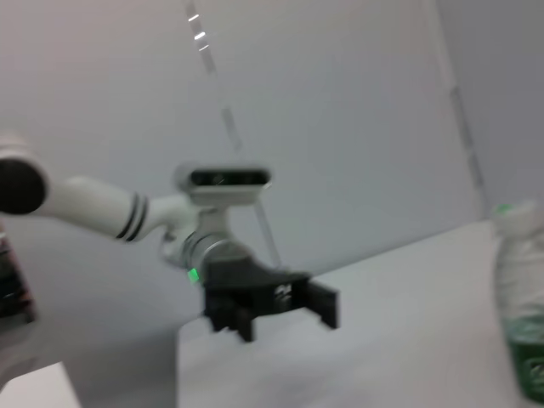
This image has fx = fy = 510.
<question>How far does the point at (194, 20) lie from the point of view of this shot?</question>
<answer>846 mm</answer>
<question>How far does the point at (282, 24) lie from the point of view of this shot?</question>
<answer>873 mm</answer>
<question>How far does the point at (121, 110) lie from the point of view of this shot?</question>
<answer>843 mm</answer>
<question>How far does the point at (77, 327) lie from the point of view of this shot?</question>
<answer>888 mm</answer>
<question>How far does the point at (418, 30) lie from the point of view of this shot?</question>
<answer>914 mm</answer>
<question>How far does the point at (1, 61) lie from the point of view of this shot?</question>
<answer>805 mm</answer>
